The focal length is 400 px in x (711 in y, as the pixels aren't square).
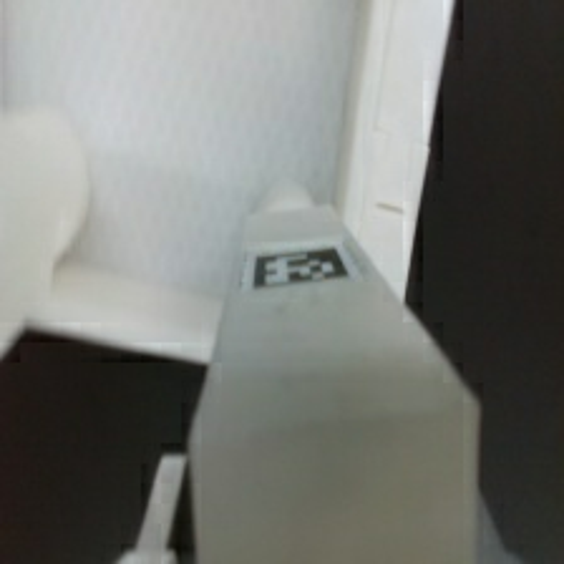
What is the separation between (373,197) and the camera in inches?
6.01

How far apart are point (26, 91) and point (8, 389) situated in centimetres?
8.1

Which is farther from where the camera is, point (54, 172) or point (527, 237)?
point (527, 237)

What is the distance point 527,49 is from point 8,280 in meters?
0.204

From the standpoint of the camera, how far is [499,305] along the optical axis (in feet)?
0.634

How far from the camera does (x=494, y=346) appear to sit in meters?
0.197

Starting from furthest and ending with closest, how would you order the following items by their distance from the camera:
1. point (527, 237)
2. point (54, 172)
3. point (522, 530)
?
point (522, 530)
point (527, 237)
point (54, 172)

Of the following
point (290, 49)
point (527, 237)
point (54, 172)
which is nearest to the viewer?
point (54, 172)

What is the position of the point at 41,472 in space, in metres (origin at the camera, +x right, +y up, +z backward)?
(-0.121, -0.054, -0.197)

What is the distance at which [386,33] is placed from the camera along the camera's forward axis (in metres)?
0.142

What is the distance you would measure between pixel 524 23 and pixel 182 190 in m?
0.153

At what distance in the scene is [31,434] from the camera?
19.3 centimetres

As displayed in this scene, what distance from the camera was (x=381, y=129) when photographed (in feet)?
0.487

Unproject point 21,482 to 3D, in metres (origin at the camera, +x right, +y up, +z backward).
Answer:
(-0.131, -0.057, -0.197)

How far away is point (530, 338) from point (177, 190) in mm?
174

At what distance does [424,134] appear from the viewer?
14.9 centimetres

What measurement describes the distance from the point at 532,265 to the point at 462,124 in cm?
5.5

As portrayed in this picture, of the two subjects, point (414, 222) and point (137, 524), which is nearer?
point (414, 222)

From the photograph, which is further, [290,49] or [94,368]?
[94,368]

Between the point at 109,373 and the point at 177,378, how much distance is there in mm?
32

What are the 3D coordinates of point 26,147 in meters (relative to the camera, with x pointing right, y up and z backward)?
(-0.088, 0.025, -0.135)

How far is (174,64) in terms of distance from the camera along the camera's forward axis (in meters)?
0.165

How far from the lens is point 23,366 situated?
0.187m
